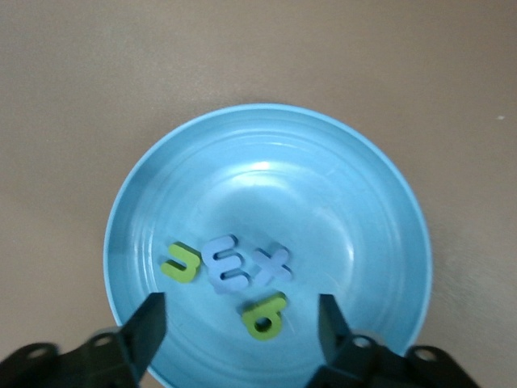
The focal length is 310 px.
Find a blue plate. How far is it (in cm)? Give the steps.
Location: (271, 175)
Endpoints: (105, 246), (429, 246)
Size in the image = 429 − 105 = 324 px
Physical size ≈ 19.6 cm
Depth = focal length × physical size ÷ size in the image = 310 × 19.6 ÷ 324 = 18.8 cm
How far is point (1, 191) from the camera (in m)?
0.226
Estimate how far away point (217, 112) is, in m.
0.186
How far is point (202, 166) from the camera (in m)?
0.201
